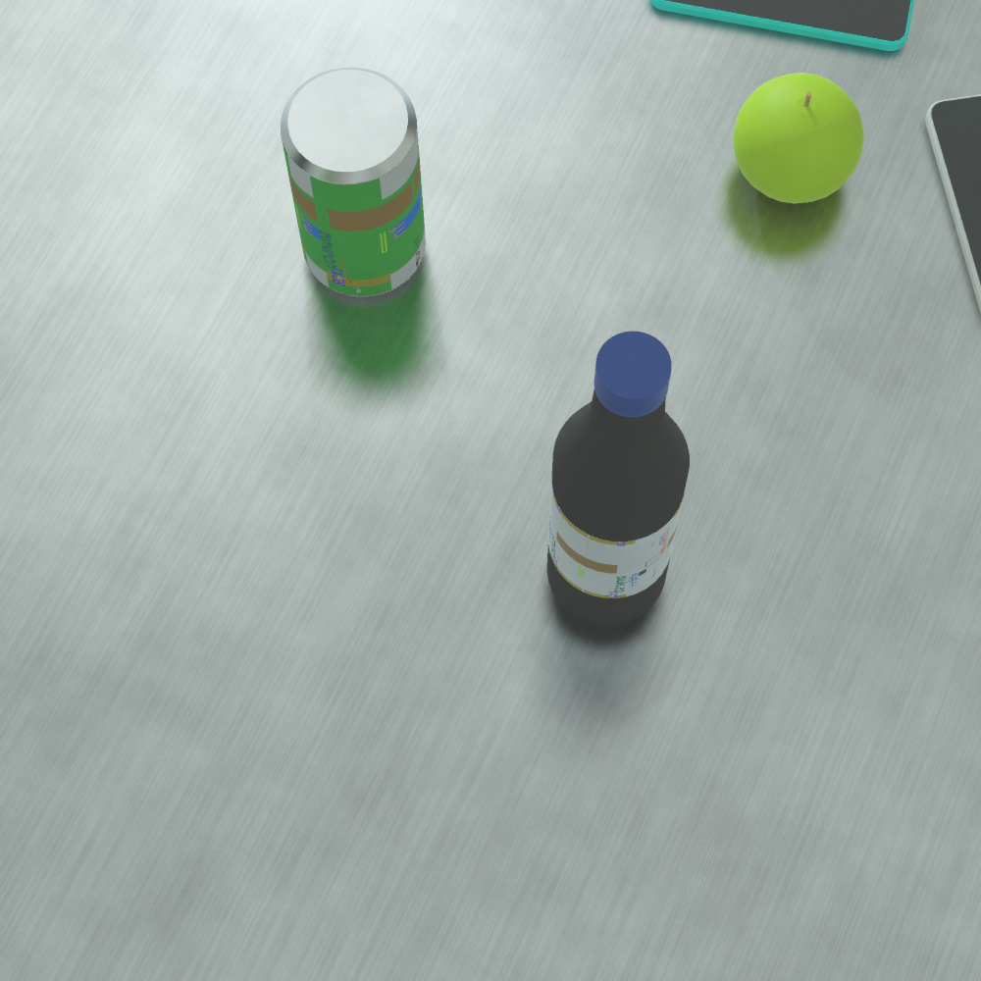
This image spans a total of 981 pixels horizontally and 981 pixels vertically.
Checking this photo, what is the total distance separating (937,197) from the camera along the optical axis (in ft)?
3.544

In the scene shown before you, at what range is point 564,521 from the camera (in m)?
0.893

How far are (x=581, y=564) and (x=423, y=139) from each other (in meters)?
0.298

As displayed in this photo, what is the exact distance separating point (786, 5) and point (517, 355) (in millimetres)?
263

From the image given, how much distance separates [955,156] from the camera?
1.081 metres

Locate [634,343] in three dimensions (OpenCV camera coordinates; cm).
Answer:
(5.7, -5.8, 79.0)

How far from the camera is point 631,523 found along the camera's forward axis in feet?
2.829

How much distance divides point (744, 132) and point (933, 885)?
1.297ft

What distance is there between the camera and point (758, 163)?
1039mm

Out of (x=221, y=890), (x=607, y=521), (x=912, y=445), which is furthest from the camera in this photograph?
(x=912, y=445)

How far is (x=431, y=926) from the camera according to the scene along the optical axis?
3.056 feet

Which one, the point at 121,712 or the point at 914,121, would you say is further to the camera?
the point at 914,121

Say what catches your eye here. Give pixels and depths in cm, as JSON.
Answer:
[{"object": "bottle", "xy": [617, 487], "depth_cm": 84.4}]

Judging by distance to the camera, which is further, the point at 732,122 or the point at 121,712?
the point at 732,122

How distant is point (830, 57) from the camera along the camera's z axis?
3.660 ft

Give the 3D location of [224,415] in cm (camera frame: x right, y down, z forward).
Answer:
(-13.8, -3.9, 103.3)

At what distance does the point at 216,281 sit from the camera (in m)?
1.064

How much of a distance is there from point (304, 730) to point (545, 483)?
176mm
